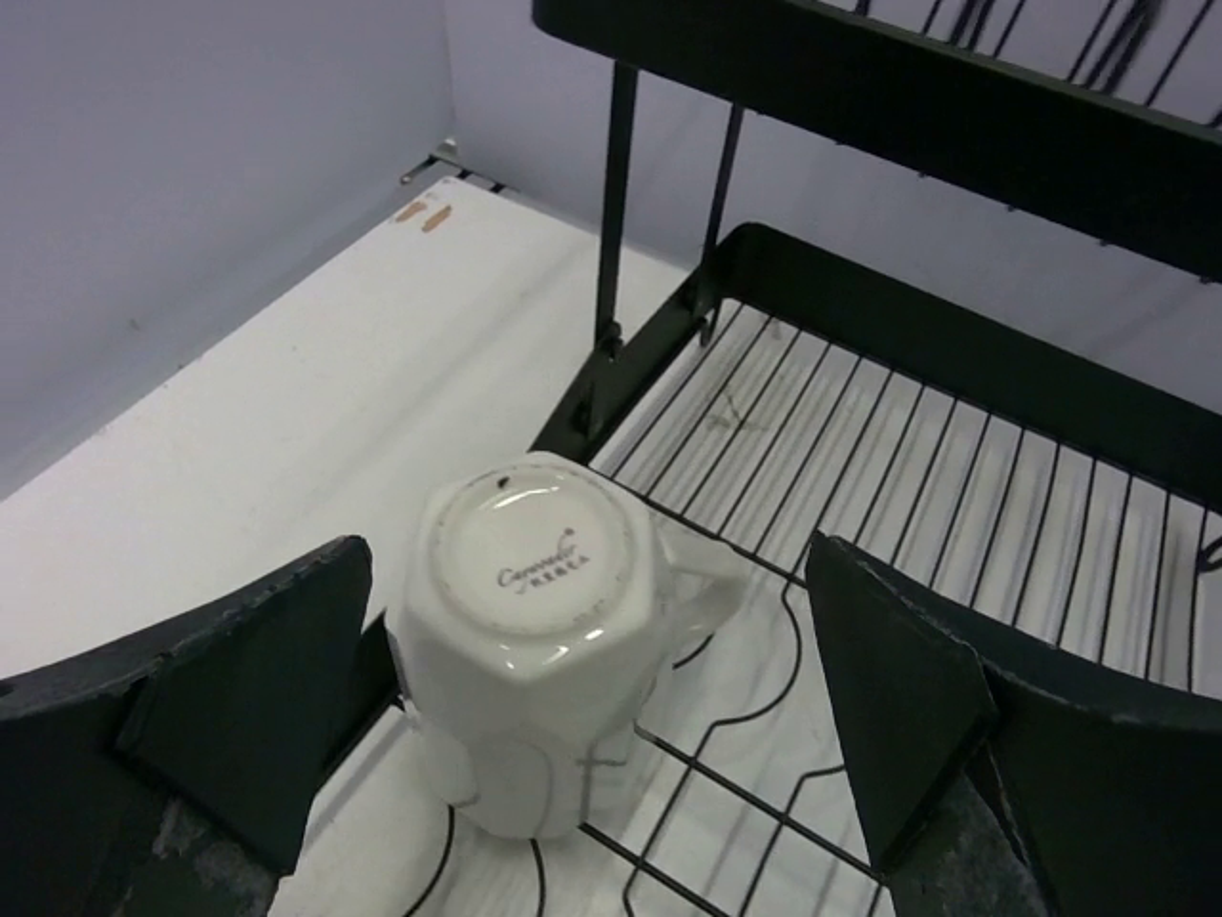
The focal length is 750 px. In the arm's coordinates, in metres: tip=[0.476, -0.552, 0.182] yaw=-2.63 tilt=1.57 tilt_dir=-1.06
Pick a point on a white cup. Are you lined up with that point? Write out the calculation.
White cup: at (541, 625)
Where the gripper would land if lowered vertically: (579, 637)
Offset right in the picture ≈ -0.008 m
Offset up in the picture ≈ 0.002 m
Picture right, in the arm's axes = (cos(yaw), sin(yaw)) = (cos(-2.63), sin(-2.63)) = (-0.872, -0.490)
Picture up, in the arm's axes = (-sin(yaw), cos(yaw)) = (0.490, -0.872)
Move = offset right × picture right + offset up × picture up = -0.008 × (-0.872, -0.490) + 0.002 × (0.490, -0.872) = (0.008, 0.002) m
Target = tip + move = (0.476, -0.552) + (0.008, 0.002) = (0.484, -0.550) m
Length of the move = √(0.008² + 0.002²) = 0.008 m
Lined up (within 0.02 m)? 0.008 < 0.02, so yes
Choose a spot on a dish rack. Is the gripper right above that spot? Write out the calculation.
Dish rack: at (799, 392)
Where the gripper would land if lowered vertically: (579, 637)
Offset right in the picture ≈ 0.107 m
Offset up in the picture ≈ 0.201 m
Picture right, in the arm's axes = (cos(yaw), sin(yaw)) = (cos(-2.63), sin(-2.63)) = (-0.872, -0.490)
Picture up, in the arm's axes = (-sin(yaw), cos(yaw)) = (0.490, -0.872)
Move = offset right × picture right + offset up × picture up = 0.107 × (-0.872, -0.490) + 0.201 × (0.490, -0.872) = (0.005, -0.228) m
Target = tip + move = (0.476, -0.552) + (0.005, -0.228) = (0.481, -0.780) m
Length of the move = √(0.005² + (-0.228)²) = 0.228 m
Lined up (within 0.02 m)? 0.228 ≥ 0.02, so no
